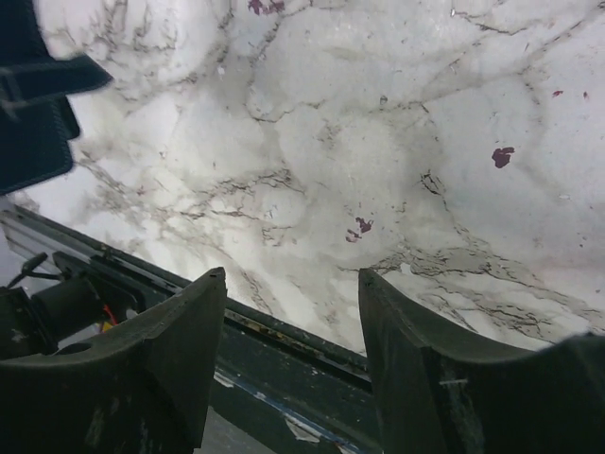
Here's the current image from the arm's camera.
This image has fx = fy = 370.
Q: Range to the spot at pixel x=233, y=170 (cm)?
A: About 25.6 cm from the camera.
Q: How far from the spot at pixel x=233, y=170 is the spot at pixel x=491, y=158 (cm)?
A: About 16.2 cm.
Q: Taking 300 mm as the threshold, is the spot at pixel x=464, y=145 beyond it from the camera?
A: nope
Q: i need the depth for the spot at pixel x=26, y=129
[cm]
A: About 18.4 cm from the camera.
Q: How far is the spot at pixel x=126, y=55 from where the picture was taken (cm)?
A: Looks like 28.1 cm.
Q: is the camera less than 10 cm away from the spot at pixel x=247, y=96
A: nope
